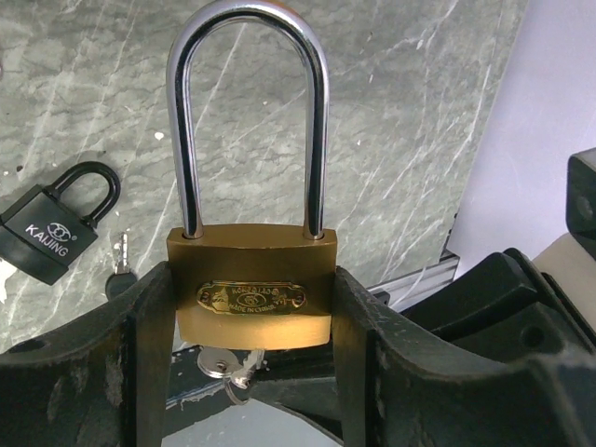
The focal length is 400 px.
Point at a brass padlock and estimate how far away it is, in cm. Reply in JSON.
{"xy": [252, 269], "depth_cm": 13.0}
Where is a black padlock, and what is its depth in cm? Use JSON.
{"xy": [39, 235], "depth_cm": 26.2}
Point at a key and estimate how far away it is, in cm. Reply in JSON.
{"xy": [124, 275], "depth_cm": 33.7}
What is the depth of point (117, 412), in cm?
8.0
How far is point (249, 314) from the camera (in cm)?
13.5
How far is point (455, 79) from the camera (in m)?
0.493
